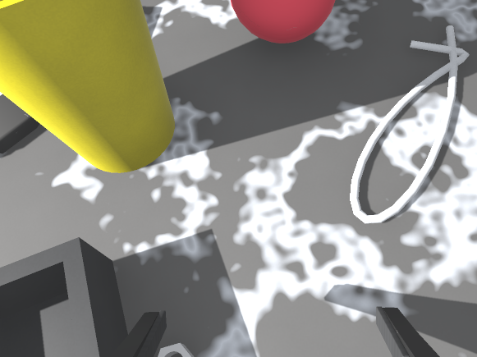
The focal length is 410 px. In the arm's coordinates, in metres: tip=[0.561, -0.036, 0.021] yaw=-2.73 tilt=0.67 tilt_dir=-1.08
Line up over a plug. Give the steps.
Plug: at (13, 124)
Where the gripper would land if it went straight down: (277, 332)
Gap right in the image ≈ -0.132 m
Gap up in the image ≈ 0.103 m
Image right, in the arm's axes = (cos(yaw), sin(yaw)) = (cos(-2.73), sin(-2.73)) = (-0.916, -0.400)
Image up, in the arm's axes = (-sin(yaw), cos(yaw)) = (0.400, -0.916)
Move = gap right × image right + gap up × image up = -0.132 × (-0.916, -0.400) + 0.103 × (0.400, -0.916) = (0.162, -0.042) m
Goal = tip + move = (0.561, -0.036) + (0.162, -0.042) = (0.723, -0.078) m
Length of the move = √(0.162² + (-0.042)²) = 0.167 m
Lined up before moving (within 0.02 m)? 0.167 ≥ 0.02, so no
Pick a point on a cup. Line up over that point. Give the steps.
Cup: at (84, 64)
Where the gripper would land if it went straight down: (277, 332)
Gap right in the image ≈ -0.056 m
Gap up in the image ≈ 0.075 m
Image right, in the arm's axes = (cos(yaw), sin(yaw)) = (cos(-2.73), sin(-2.73)) = (-0.916, -0.400)
Image up, in the arm's axes = (-sin(yaw), cos(yaw)) = (0.400, -0.916)
Move = gap right × image right + gap up × image up = -0.056 × (-0.916, -0.400) + 0.075 × (0.400, -0.916) = (0.081, -0.046) m
Goal = tip + move = (0.561, -0.036) + (0.081, -0.046) = (0.642, -0.082) m
Length of the move = √(0.081² + (-0.046)²) = 0.093 m
Lined up before moving (within 0.02 m)? 0.093 ≥ 0.02, so no
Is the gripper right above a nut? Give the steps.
Nut: at (172, 350)
Where the gripper would land if it went straight down: (277, 332)
Gap right in the image ≈ -0.040 m
Gap up in the image ≈ -0.006 m
Image right, in the arm's axes = (cos(yaw), sin(yaw)) = (cos(-2.73), sin(-2.73)) = (-0.916, -0.400)
Image up, in the arm's axes = (-sin(yaw), cos(yaw)) = (0.400, -0.916)
Move = gap right × image right + gap up × image up = -0.040 × (-0.916, -0.400) + (-0.006) × (0.400, -0.916) = (0.034, 0.021) m
Goal = tip + move = (0.561, -0.036) + (0.034, 0.021) = (0.595, -0.015) m
Length of the move = √(0.034² + 0.021²) = 0.040 m
Lined up (within 0.02 m)? 0.040 ≥ 0.02, so no
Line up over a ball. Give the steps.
Ball: at (282, 2)
Where the gripper would land if it went straight down: (277, 332)
Gap right in the image ≈ 0.010 m
Gap up in the image ≈ 0.140 m
Image right, in the arm's axes = (cos(yaw), sin(yaw)) = (cos(-2.73), sin(-2.73)) = (-0.916, -0.400)
Image up, in the arm's axes = (-sin(yaw), cos(yaw)) = (0.400, -0.916)
Move = gap right × image right + gap up × image up = 0.010 × (-0.916, -0.400) + 0.140 × (0.400, -0.916) = (0.047, -0.132) m
Goal = tip + move = (0.561, -0.036) + (0.047, -0.132) = (0.608, -0.168) m
Length of the move = √(0.047² + (-0.132)²) = 0.140 m
Lined up before moving (within 0.02 m)? 0.140 ≥ 0.02, so no
